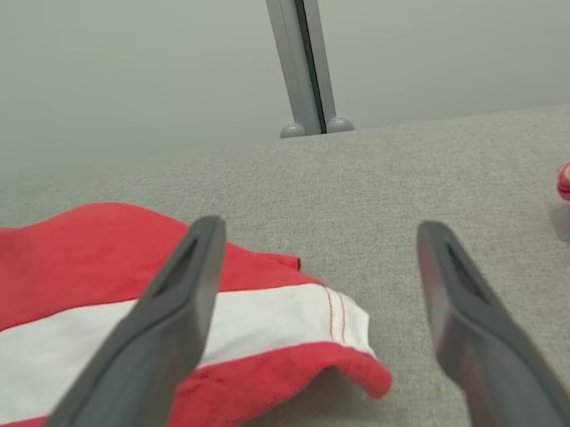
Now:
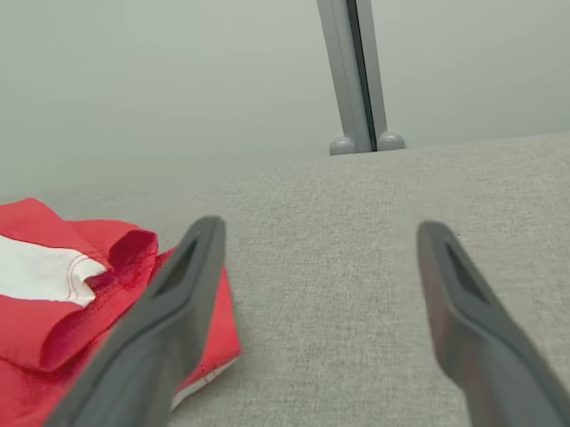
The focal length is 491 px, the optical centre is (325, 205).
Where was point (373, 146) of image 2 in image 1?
[322, 131]
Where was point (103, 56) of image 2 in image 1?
[47, 44]
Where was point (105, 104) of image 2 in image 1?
[51, 93]
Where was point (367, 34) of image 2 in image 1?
[313, 21]
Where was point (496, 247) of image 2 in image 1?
[420, 217]
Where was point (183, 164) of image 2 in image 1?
[134, 153]
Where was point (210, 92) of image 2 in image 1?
[159, 80]
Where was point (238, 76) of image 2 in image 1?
[187, 63]
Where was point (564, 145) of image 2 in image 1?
[491, 124]
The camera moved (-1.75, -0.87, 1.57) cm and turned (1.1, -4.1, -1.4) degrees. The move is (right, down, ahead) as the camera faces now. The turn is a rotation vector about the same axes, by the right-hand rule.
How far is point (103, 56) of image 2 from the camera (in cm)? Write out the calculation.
Same point in image 1: (47, 44)
Lens distortion: small
Without the rotation = (47, 44) rotated by (-1.1, 4.1, 1.4) degrees = (97, 54)
Disparity in x = 97 - 103 = -6 px, too small to triangulate
Depth ≈ 71.1 cm
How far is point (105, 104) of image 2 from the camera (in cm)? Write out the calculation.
Same point in image 1: (51, 93)
Lens distortion: small
Without the rotation = (51, 93) rotated by (-1.1, 4.1, 1.4) degrees = (99, 101)
Disparity in x = 99 - 105 = -6 px, too small to triangulate
Depth ≈ 75.5 cm
